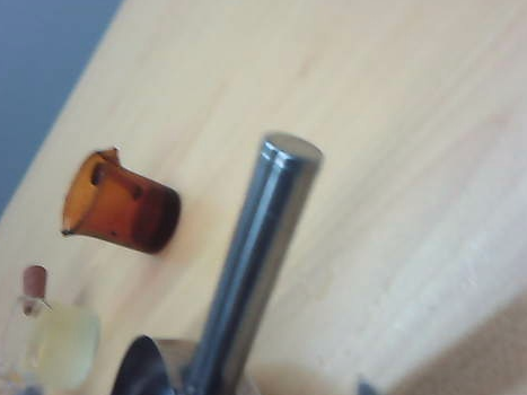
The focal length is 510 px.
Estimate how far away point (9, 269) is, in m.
0.667
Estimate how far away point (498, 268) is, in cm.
17.2
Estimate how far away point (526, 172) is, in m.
0.175
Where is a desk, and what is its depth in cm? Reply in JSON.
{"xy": [423, 94], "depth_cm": 22.0}
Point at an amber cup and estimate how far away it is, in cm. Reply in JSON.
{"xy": [121, 203], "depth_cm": 32.9}
